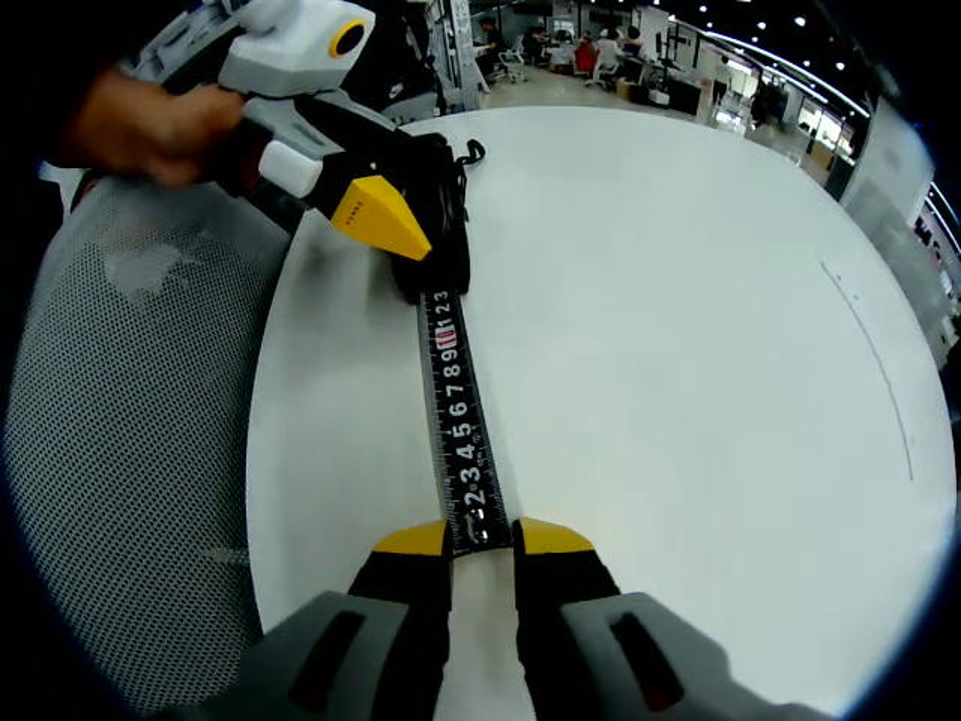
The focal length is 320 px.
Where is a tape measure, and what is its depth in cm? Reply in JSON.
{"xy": [478, 518], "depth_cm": 10.8}
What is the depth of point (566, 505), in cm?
12.5
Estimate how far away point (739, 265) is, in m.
0.18
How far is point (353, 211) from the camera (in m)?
0.12
